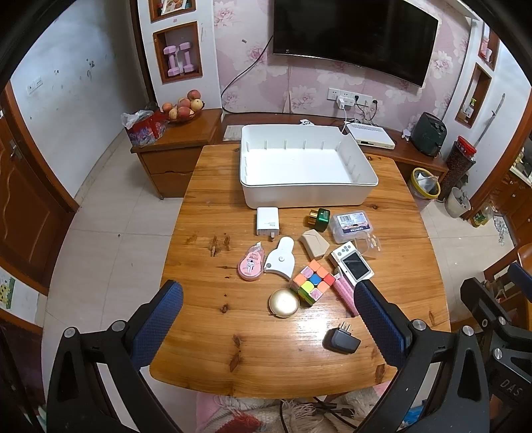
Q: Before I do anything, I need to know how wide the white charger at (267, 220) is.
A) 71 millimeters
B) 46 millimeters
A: B
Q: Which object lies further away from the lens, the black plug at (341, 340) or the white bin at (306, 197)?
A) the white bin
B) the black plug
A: A
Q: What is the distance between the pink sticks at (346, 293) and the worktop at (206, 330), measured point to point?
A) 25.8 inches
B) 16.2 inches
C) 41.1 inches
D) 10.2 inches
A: D
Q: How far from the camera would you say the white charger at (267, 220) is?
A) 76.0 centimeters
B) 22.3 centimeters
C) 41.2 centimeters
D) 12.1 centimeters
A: C
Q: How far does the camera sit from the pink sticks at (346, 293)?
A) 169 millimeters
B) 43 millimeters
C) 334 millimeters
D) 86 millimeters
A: C
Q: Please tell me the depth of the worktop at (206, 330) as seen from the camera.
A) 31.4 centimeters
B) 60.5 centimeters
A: A
